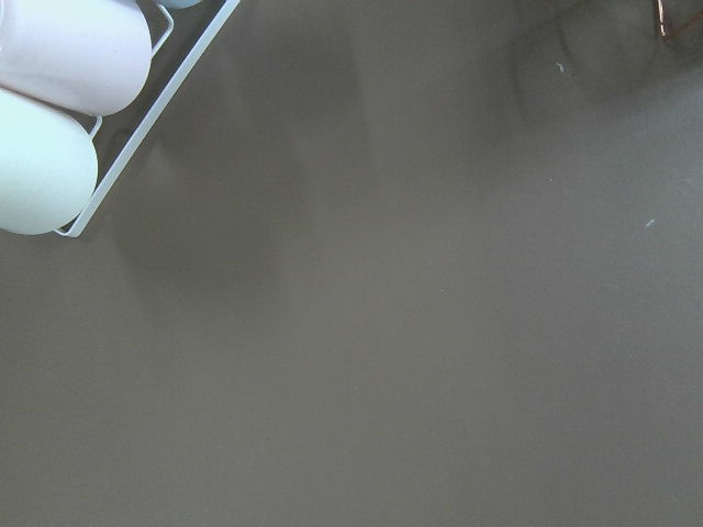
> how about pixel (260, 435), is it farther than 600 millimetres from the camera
no
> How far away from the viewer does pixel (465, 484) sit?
About 372 millimetres.
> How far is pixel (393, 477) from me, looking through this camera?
Somewhere near 371 millimetres.
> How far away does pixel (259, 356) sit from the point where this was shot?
That's 372 millimetres.
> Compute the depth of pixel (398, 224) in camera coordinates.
380 millimetres from the camera.
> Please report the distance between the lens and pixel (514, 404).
It's about 376 millimetres away.
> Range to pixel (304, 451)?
370 millimetres.
